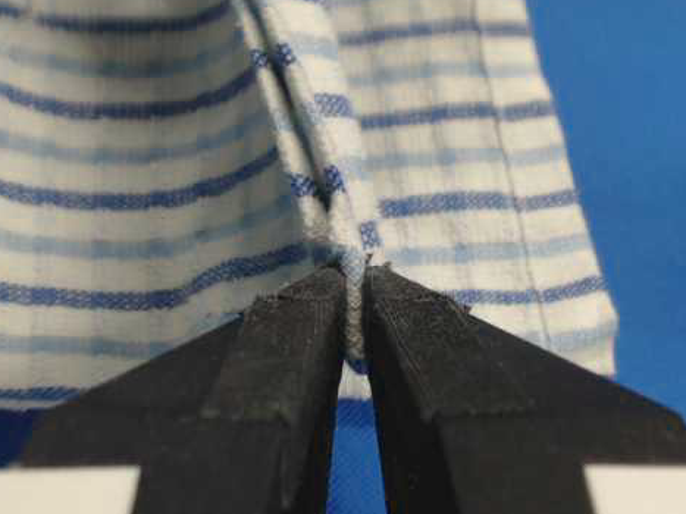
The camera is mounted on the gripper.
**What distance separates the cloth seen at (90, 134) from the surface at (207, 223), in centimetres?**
Just about 4.1 centimetres.

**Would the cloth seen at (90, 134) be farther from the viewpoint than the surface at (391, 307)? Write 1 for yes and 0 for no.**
1

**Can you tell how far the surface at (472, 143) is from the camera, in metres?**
Approximately 0.246 metres.

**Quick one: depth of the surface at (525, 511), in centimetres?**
Roughly 8.1 centimetres from the viewpoint.

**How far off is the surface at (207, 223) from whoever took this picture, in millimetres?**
It's about 229 millimetres away.

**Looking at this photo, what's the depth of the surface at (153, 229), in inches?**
Estimated at 9.1 inches.

